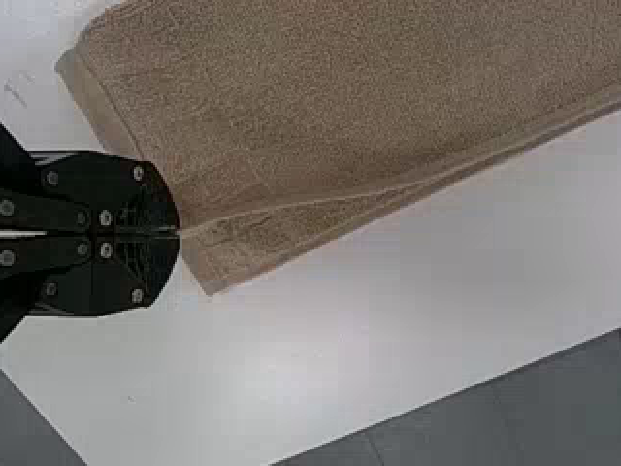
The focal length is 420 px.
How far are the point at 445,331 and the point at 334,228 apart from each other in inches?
4.40

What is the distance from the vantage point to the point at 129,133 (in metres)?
0.255

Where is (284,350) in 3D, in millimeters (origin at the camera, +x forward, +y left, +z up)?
(307, 19, -85)

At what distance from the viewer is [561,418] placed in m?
1.322

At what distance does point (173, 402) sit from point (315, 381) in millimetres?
111

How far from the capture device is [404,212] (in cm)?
27.0

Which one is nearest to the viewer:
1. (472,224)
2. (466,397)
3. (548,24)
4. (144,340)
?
(548,24)

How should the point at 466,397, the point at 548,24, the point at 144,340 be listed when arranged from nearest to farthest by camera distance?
the point at 548,24
the point at 144,340
the point at 466,397

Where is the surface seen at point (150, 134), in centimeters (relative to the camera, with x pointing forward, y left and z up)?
(25.5, 9.6, 5.9)

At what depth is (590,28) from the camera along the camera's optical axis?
0.230 meters

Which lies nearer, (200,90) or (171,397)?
(200,90)

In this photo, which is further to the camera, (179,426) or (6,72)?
(179,426)

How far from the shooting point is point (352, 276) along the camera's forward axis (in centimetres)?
28.6

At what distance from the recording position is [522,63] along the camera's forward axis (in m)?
0.237

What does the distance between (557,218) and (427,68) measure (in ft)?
0.426

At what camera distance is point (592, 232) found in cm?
27.1

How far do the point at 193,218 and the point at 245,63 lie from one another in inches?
3.95

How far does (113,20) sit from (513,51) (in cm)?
22.5

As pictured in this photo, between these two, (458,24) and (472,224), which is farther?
(472,224)

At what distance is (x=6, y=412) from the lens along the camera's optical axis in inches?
52.51

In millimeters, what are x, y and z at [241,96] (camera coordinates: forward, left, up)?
(247, 40, 80)

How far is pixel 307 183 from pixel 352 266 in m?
0.065

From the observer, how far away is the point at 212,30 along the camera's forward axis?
235 millimetres
